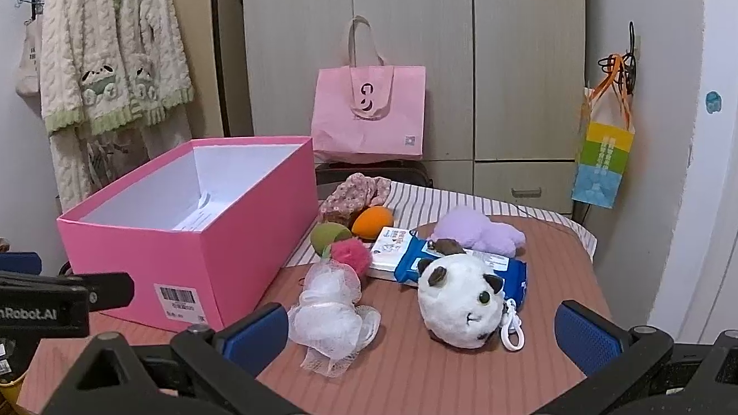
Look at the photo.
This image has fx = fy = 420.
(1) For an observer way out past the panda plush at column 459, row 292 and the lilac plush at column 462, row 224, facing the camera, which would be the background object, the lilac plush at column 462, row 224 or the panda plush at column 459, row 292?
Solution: The panda plush.
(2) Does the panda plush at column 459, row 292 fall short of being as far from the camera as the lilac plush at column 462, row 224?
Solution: Yes.
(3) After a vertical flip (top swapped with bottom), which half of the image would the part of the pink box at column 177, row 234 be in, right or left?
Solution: Left.
